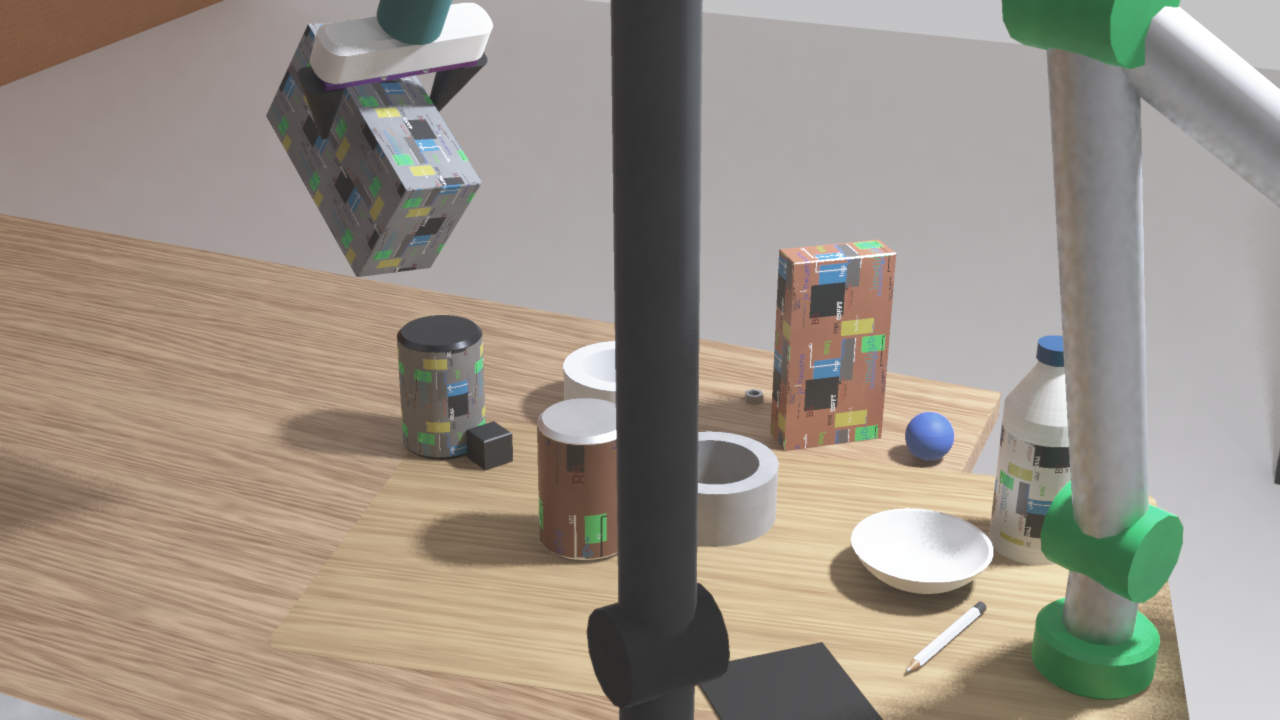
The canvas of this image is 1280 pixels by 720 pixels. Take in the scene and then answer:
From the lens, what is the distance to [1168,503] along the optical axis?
8.529 feet

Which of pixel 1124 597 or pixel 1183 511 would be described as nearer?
pixel 1124 597

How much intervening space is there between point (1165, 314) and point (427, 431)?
234.1cm

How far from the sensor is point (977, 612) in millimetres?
1168

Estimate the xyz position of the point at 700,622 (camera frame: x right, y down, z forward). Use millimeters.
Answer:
(34, 147, 889)

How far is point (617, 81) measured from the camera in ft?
2.515

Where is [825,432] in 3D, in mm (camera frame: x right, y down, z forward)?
(166, 65, 1413)

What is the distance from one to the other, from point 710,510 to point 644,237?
0.496 meters

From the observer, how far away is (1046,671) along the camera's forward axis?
109.7cm

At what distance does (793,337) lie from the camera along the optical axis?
136.4 centimetres

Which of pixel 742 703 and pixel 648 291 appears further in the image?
pixel 742 703

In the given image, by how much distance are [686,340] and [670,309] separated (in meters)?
0.021

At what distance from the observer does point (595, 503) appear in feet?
3.983

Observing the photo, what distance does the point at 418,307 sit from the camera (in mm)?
1701

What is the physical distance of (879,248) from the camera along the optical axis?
1.368m

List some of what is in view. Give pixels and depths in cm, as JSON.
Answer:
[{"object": "box", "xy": [831, 343], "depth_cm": 137.7}]

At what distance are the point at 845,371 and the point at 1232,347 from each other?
2044 mm

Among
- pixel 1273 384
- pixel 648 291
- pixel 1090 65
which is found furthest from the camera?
pixel 1273 384
